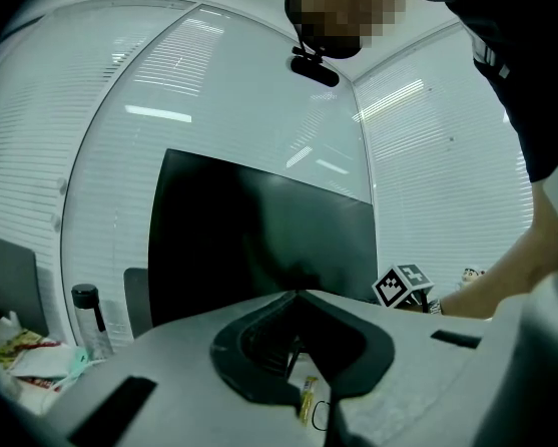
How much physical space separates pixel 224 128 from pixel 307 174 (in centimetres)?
35.0

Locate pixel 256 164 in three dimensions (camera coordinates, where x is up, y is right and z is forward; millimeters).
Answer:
(195, -76, 482)

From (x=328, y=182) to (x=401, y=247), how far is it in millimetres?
559

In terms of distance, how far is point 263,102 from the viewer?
50.0 cm

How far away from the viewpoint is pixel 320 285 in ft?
1.109

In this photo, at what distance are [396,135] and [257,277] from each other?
3.590ft

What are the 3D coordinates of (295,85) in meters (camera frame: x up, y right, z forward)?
(0.688, 0.067, 0.585)

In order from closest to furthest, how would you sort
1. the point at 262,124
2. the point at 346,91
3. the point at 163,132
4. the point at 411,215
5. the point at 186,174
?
the point at 186,174 → the point at 163,132 → the point at 262,124 → the point at 411,215 → the point at 346,91

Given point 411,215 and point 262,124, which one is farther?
point 411,215

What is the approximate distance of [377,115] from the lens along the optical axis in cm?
79.6

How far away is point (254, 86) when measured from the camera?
481 millimetres

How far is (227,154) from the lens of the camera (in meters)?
0.435

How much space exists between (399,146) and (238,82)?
93.1 centimetres

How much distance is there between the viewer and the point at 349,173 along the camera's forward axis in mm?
740

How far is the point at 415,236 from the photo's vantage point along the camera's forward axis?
624mm

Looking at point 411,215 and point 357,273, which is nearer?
point 357,273

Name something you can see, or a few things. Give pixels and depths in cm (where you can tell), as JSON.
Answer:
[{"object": "monitor", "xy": [262, 232], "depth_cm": 27.6}, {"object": "bottle", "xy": [87, 318]}]

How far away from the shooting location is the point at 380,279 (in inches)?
9.51
